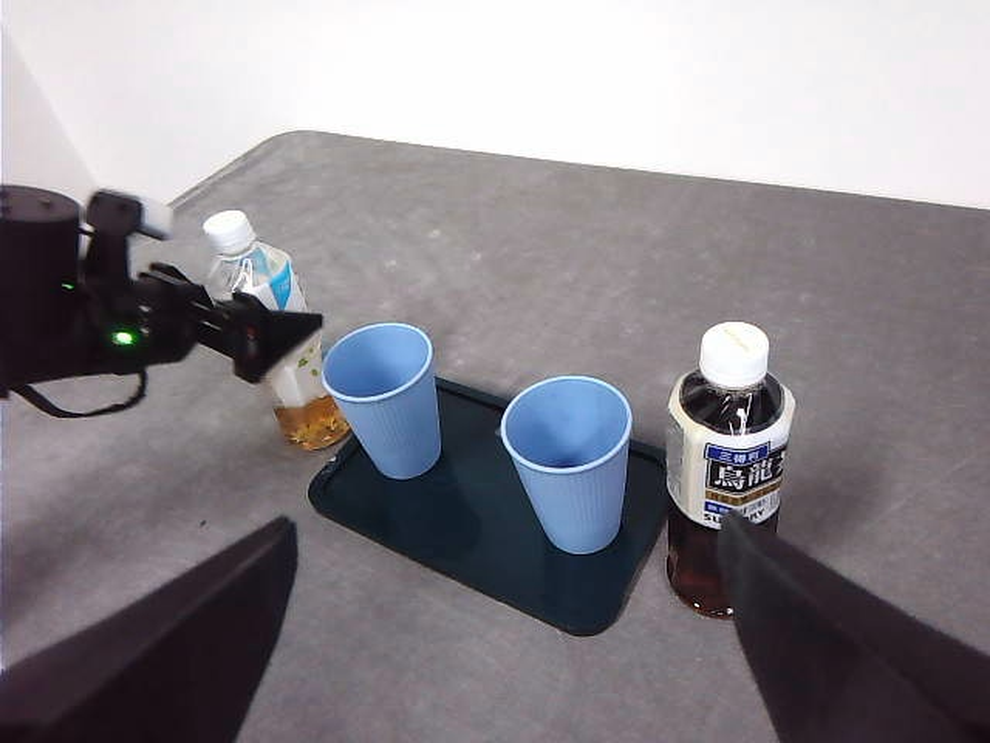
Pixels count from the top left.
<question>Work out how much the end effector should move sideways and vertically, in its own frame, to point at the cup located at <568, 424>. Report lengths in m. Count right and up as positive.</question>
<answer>0.043, -0.141</answer>
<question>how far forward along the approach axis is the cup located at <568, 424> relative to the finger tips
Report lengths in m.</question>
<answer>0.336</answer>
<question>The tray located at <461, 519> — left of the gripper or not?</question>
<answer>yes</answer>
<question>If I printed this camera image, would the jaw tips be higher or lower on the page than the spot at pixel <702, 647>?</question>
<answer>higher</answer>
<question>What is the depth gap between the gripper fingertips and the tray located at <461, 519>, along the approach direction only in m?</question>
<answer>0.342</answer>
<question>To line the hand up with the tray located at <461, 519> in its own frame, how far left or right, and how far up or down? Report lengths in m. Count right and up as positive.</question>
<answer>-0.034, -0.222</answer>
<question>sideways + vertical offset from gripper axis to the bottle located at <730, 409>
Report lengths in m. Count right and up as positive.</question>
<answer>0.109, -0.069</answer>
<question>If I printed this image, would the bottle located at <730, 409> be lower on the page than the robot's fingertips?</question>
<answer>no</answer>
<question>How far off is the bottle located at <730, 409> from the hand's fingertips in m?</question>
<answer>0.243</answer>
